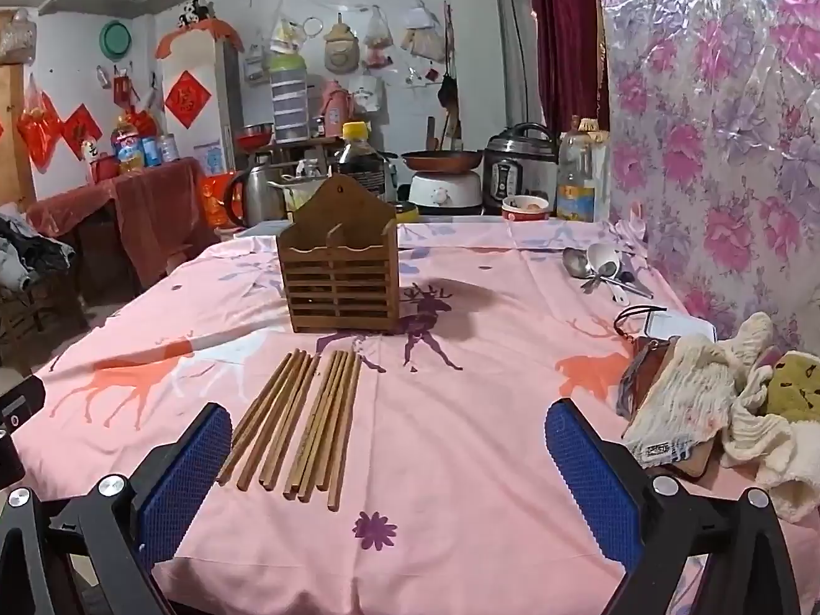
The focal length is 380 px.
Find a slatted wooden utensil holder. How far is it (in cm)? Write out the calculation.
Location: (339, 259)
Edges: (336, 175), (339, 329)
Size in the image = sqrt((339 - 336)**2 + (329 - 175)**2) = 154 px
Real size ~ 20.3 cm
Distance = focal length * real size / size in the image = 380 * 20.3 / 154 = 50.1 cm
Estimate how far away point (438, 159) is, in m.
1.04
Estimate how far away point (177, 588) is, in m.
0.20
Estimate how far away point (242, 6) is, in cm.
216.1
